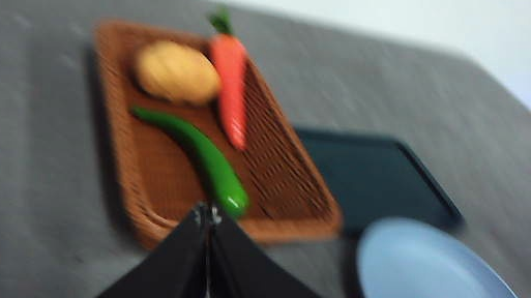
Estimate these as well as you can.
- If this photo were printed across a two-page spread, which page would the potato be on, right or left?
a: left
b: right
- a
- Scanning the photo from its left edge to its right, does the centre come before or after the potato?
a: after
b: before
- a
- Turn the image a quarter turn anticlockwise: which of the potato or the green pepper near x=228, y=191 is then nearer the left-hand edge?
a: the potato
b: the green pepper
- a
